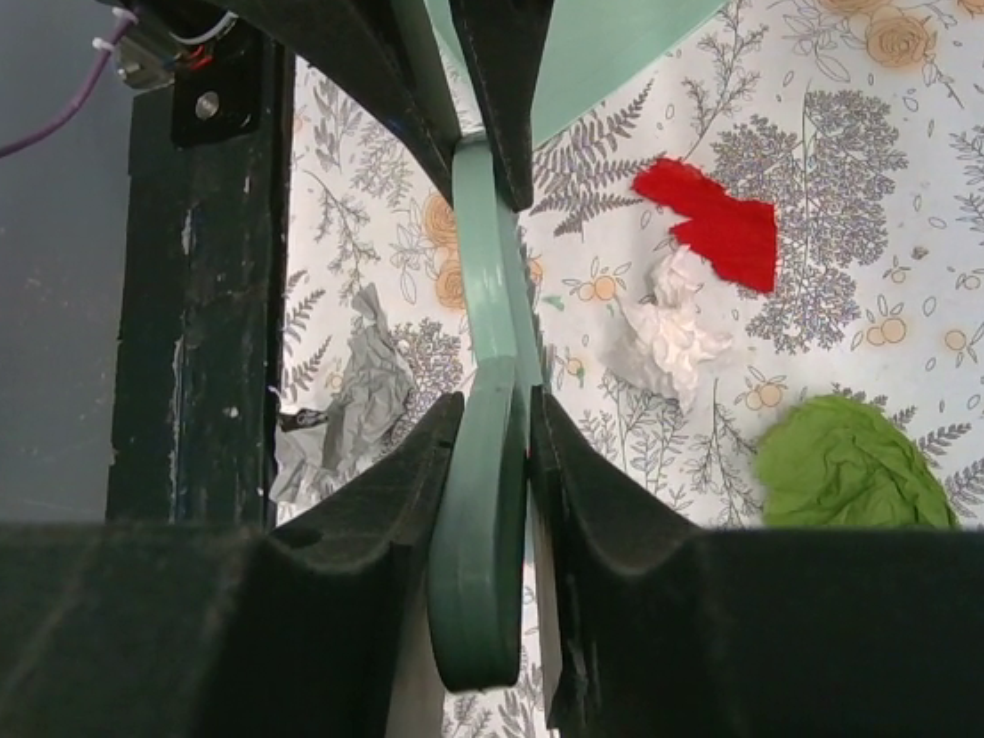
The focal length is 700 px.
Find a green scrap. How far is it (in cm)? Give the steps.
Pixel: (837, 466)
Edge pixels: (757, 461), (924, 461)
Apparent size = 924 − 757 = 167 px
Real size ≈ 6.3 cm
Distance from the camera = focal length × real size ÷ apparent size = 700 × 6.3 ÷ 167 = 26.4 cm
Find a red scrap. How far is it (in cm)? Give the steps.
Pixel: (726, 230)
Edge pixels: (631, 185), (775, 255)
Apparent size = √((775 − 631)² + (255 − 185)²) = 160 px
Real size ≈ 7.8 cm
Distance from the camera = focal length × real size ÷ apparent size = 700 × 7.8 ÷ 160 = 34.1 cm
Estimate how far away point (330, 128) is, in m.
0.441
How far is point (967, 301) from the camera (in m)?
0.300
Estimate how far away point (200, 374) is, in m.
0.438
